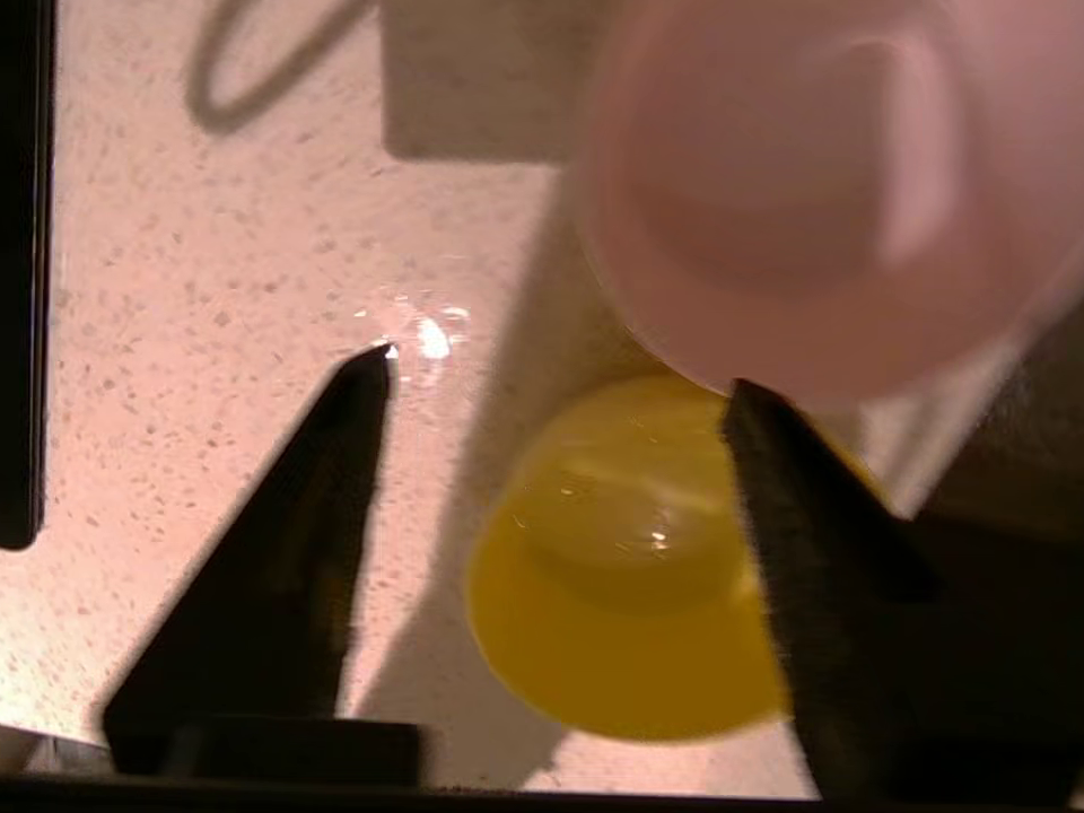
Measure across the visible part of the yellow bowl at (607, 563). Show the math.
Actual size ≈ 12.3 cm
Opposite edges: (575, 403), (644, 742)
Size in pixels = √((644 − 575)² + (742 − 403)²) = 346 px
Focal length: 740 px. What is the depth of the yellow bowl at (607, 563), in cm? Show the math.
Distance from the camera = focal length × actual size ÷ size in pixels = 740 × 12.3 ÷ 346 = 26.3 cm
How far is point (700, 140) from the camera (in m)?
0.207
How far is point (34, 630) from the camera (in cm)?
30.2
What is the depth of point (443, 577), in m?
0.290
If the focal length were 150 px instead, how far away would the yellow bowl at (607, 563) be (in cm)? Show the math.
Distance from the camera = focal length × actual size ÷ size in pixels = 150 × 12.3 ÷ 346 = 5.3 cm
